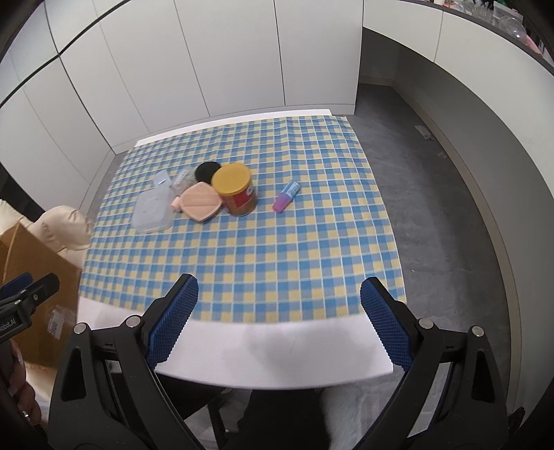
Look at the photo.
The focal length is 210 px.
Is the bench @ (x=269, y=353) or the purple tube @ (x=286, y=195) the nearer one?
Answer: The bench sits closer.
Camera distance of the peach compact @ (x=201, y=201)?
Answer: Around 32 cm.
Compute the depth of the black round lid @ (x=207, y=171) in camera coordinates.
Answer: 37 cm from the camera.
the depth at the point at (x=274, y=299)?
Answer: 26 cm from the camera.
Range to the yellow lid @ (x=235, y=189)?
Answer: Maybe 28 cm.
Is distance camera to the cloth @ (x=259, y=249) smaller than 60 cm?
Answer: Yes.
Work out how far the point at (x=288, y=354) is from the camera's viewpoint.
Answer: It's roughly 22 cm from the lens.
